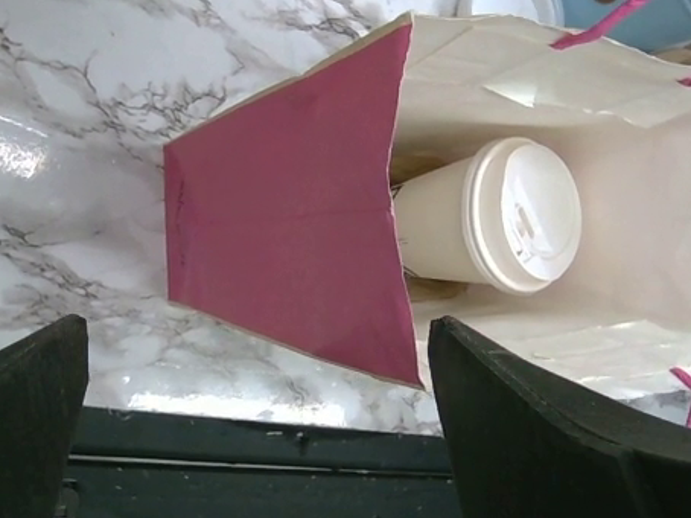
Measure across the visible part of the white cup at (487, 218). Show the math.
True span ~ 7.5 cm
Endpoints: (487, 145), (487, 282)
Apparent span = 282 - 145 = 137 px
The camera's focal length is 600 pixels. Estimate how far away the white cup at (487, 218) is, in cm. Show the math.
Distance = focal length * true span / apparent span = 600 * 7.5 / 137 = 32.8 cm
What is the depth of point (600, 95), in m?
0.254
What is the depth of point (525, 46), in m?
0.208
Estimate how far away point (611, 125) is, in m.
0.310
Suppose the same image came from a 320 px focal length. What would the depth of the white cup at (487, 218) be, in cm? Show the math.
Distance = focal length * true span / apparent span = 320 * 7.5 / 137 = 17.5 cm
